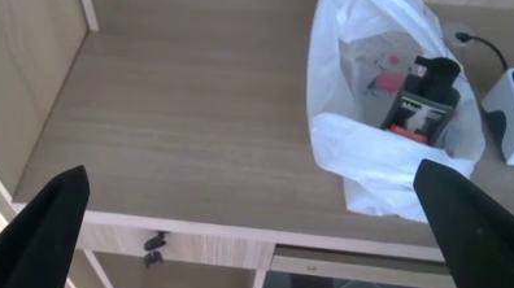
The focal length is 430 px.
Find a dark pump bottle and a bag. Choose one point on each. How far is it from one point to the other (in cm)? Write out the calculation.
Dark pump bottle: at (422, 110), depth ≈ 48.1 cm
Bag: at (375, 27), depth ≈ 58.5 cm
Difference in the image plane ≈ 13.5 cm
Depth difference = 58.5 − 48.1 = 10.4 cm
Total distance = √(difference in the image plane² + depth difference²) = √(13.5² + 10.4²) = 17.0 cm
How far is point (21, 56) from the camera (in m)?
0.500
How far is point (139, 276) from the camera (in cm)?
103.5
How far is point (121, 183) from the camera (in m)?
0.524
